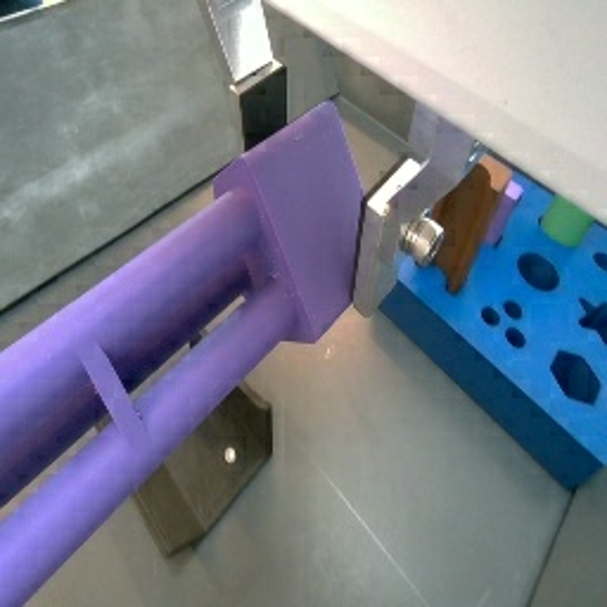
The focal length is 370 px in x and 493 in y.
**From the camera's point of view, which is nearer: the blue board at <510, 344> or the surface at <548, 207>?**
blue board at <510, 344>

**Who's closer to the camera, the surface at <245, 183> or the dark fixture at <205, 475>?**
surface at <245, 183>

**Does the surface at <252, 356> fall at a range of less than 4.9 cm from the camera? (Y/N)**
N.

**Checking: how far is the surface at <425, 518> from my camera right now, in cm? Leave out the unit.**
32.0

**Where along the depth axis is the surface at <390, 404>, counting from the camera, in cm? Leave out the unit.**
37.0

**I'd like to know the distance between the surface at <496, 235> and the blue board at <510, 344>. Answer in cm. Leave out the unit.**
10.2

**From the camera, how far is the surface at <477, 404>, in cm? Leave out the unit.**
37.3

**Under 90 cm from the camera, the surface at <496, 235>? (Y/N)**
Y.

